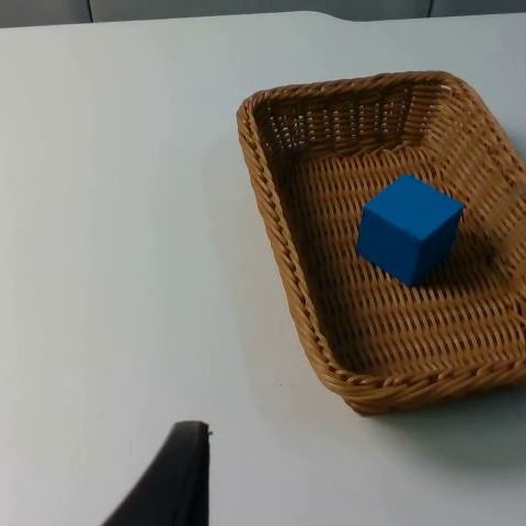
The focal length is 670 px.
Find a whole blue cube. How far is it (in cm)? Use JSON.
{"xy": [409, 224], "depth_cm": 46.3}
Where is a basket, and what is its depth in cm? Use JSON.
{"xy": [496, 318], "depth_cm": 47.7}
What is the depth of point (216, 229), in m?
0.551
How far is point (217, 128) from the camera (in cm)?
63.5
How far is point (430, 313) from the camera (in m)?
0.481
